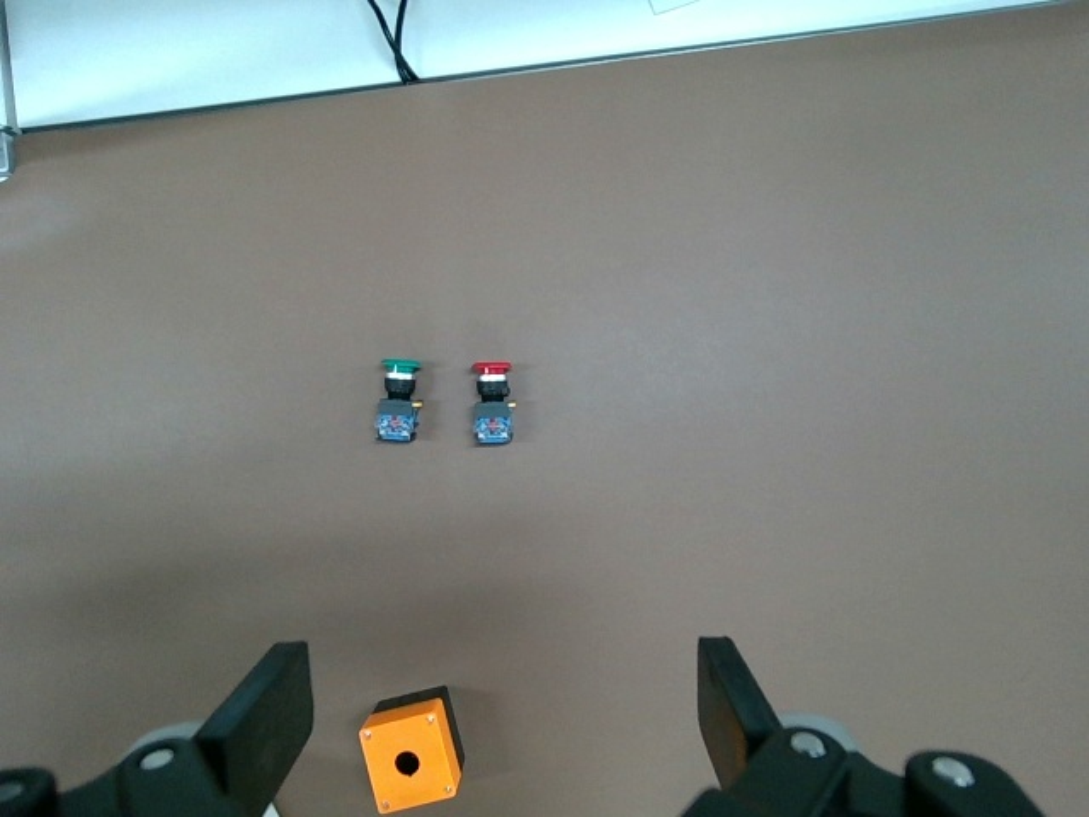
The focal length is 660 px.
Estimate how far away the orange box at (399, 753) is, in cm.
57.6
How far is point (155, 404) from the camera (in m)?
0.657
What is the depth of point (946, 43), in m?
0.649
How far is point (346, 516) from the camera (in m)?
0.653
